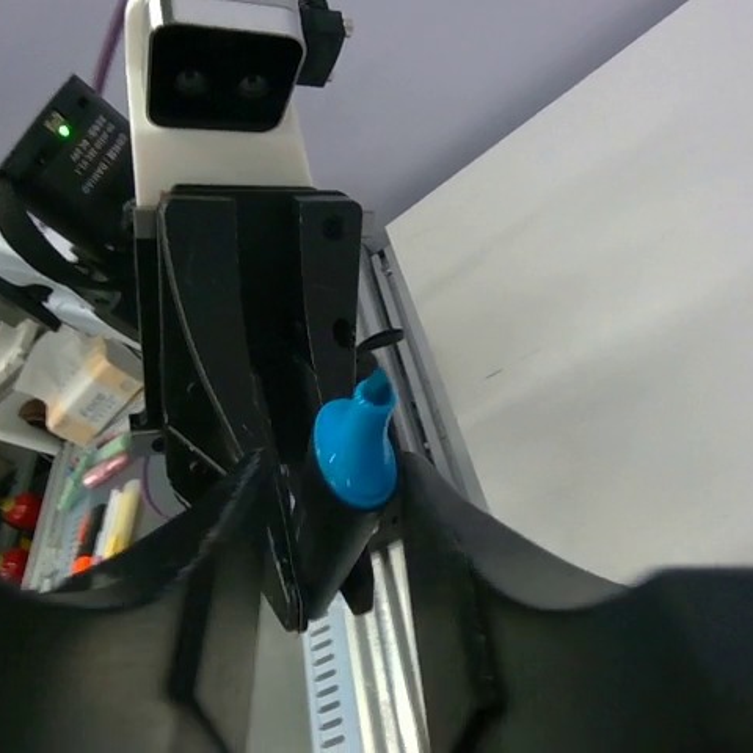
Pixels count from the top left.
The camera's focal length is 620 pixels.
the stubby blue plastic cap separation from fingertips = 27 mm
